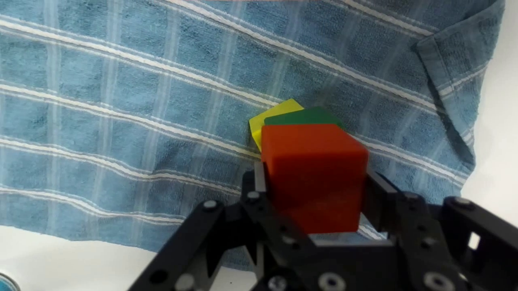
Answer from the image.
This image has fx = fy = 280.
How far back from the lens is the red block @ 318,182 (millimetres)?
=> 142 mm
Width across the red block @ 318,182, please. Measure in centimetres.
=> 5.0 cm
